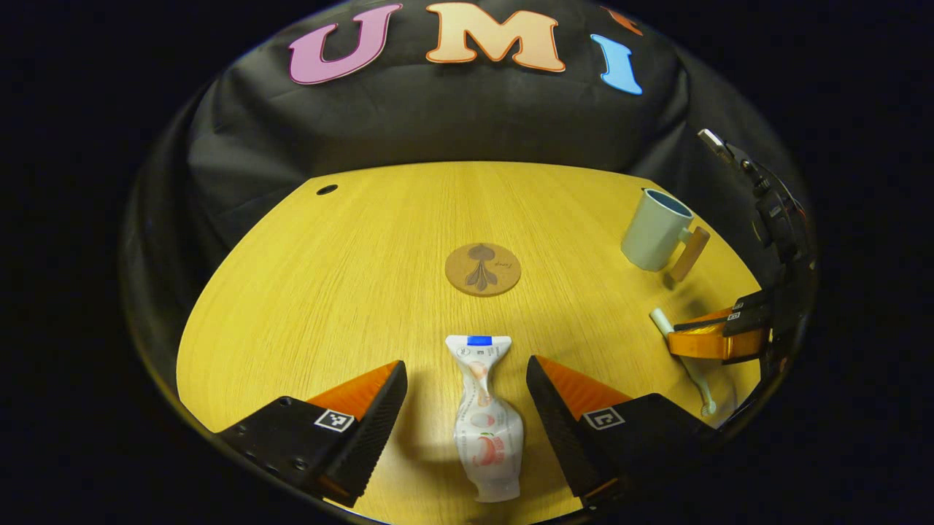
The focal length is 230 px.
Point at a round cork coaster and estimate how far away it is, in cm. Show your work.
Pixel: (481, 265)
Endpoints: (445, 269), (520, 269)
Size in pixels = 520 - 445 = 75 px
True size: about 8.2 cm
Depth = focal length * true size / size in pixels = 230 * 8.2 / 75 = 25.1 cm
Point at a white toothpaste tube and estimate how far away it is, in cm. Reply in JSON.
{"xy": [487, 425], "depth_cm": 11.6}
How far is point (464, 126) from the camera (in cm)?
47.7
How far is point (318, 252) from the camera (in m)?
0.278
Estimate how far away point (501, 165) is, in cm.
53.1
